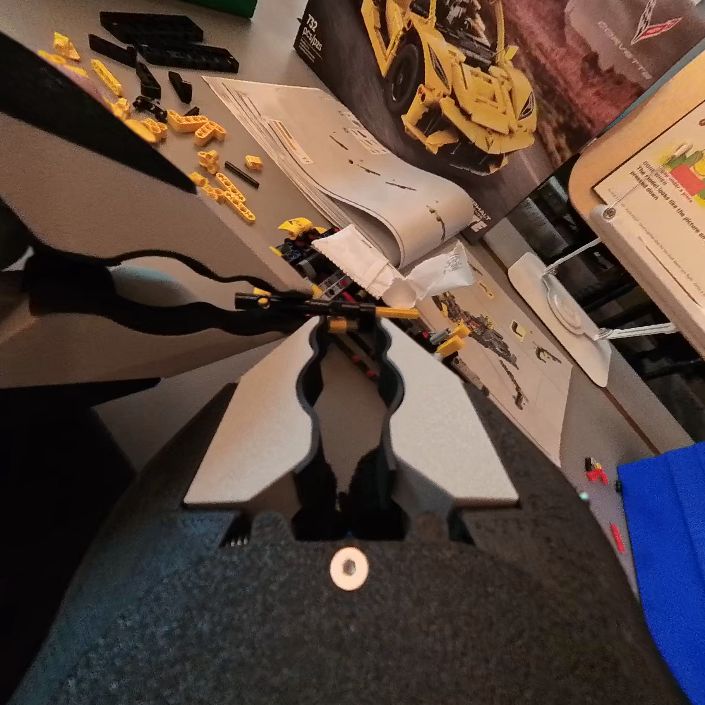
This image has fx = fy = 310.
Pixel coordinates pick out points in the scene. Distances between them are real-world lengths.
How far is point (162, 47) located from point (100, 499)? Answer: Roughly 0.390 metres.
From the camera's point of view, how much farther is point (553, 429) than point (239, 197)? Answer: Roughly 0.079 metres.
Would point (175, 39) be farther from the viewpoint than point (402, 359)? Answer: Yes.
